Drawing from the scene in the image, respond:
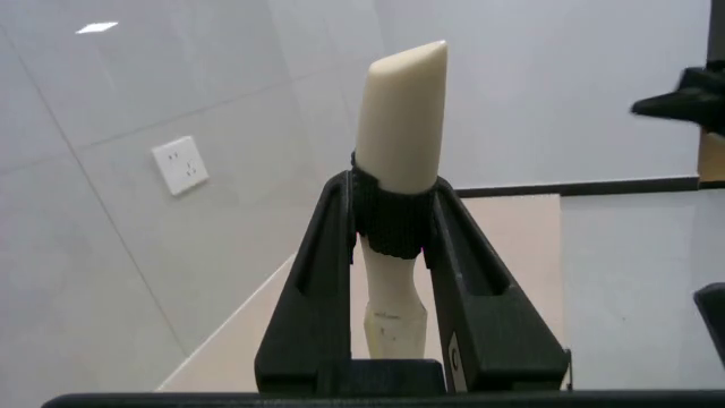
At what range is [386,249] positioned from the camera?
10.5cm

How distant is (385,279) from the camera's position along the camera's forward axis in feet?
0.38

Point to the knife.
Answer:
[403,113]

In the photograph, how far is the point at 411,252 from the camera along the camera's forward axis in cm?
10.6
